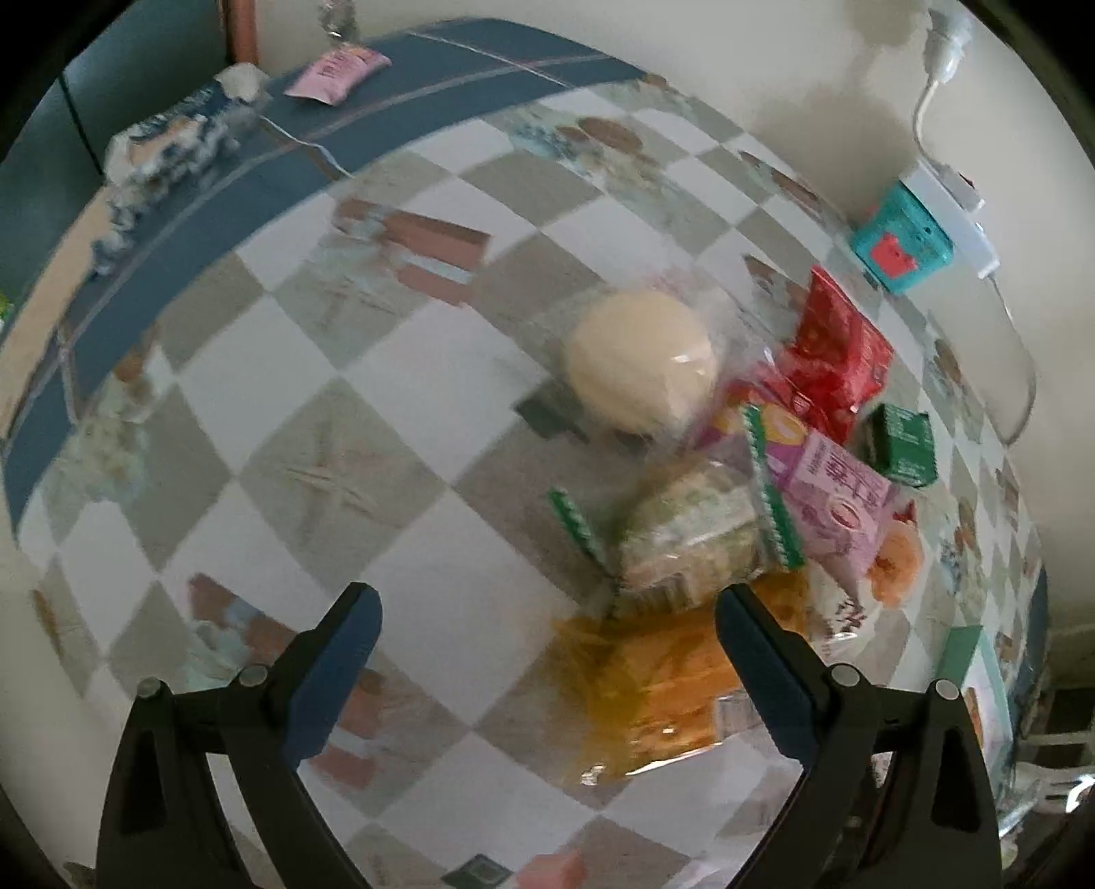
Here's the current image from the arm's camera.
Q1. Check whether the width of the pale round bun is under 10 cm.
A1. yes

